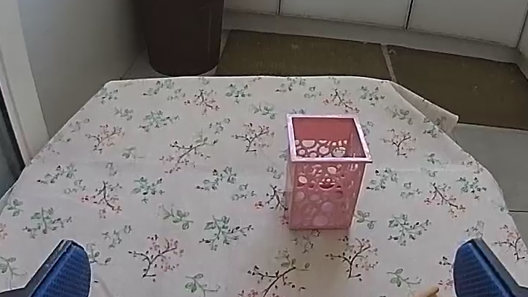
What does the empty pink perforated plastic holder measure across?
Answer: 2.9 in
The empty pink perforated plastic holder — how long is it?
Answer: 4.8 in
